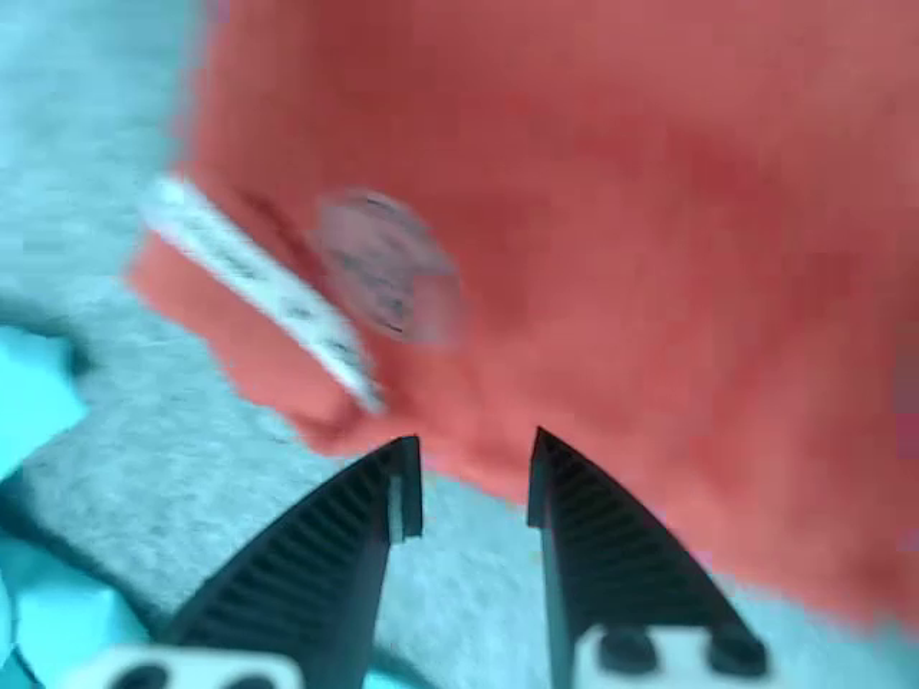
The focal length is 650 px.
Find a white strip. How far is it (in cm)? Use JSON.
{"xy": [266, 294], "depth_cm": 17.0}
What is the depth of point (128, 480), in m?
0.201
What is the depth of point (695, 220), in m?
0.155
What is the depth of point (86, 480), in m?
0.203
